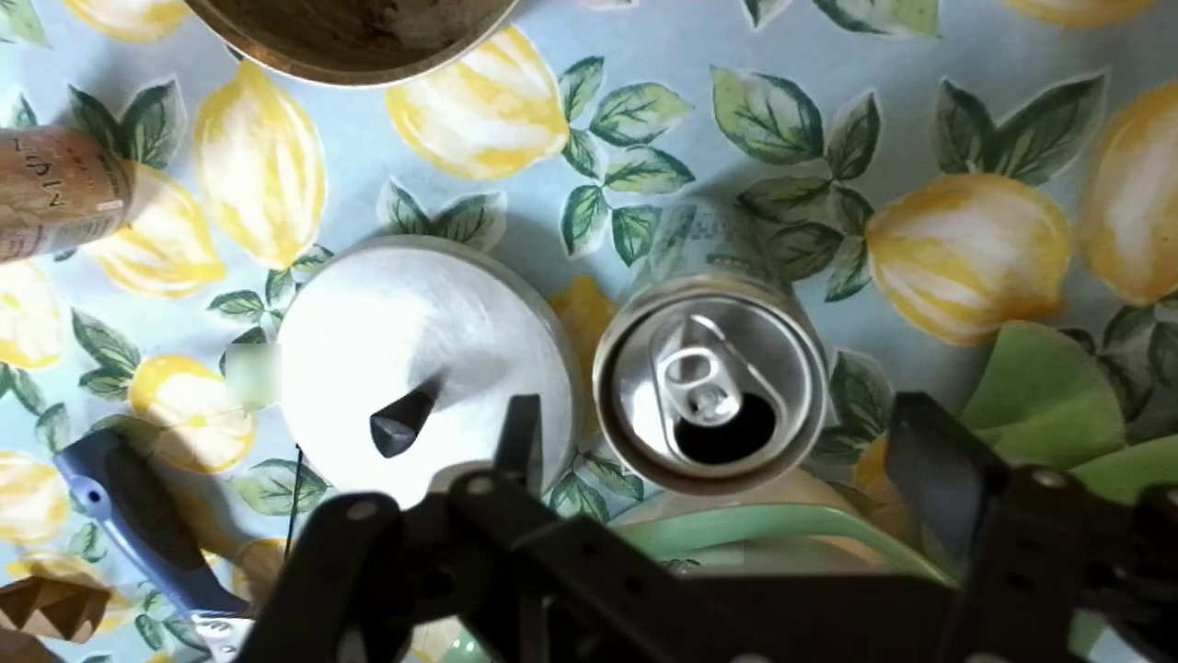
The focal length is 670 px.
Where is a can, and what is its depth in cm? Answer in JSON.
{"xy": [710, 366], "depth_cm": 17.0}
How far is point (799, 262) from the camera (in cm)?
29.2
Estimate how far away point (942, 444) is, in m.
0.137
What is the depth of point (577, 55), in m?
0.280
